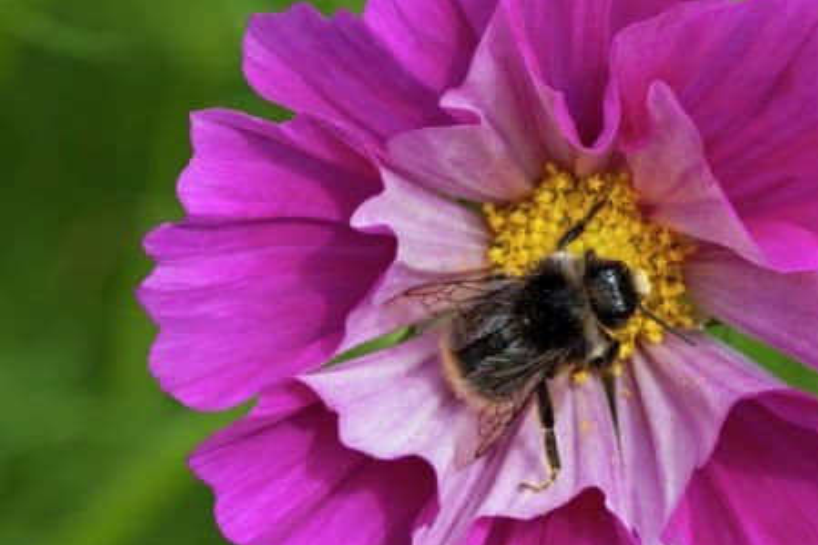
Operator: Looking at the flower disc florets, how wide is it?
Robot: The real width of the flower disc florets is roughly 1.6cm.
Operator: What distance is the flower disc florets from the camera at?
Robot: In camera coordinates, the flower disc florets has a depth of 17.5cm.
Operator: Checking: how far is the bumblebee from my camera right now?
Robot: The z-distance from the camera to the bumblebee is 17.5cm.
